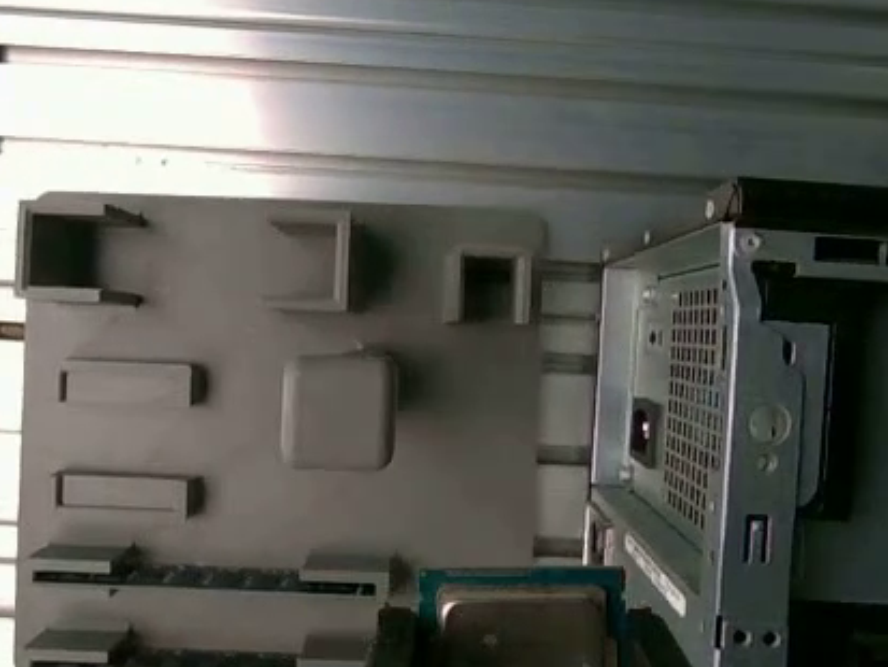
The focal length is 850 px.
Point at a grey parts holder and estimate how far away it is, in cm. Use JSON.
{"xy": [263, 427], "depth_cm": 35.8}
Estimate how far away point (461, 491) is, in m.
0.36
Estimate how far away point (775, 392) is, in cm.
19.6
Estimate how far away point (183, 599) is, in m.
0.36
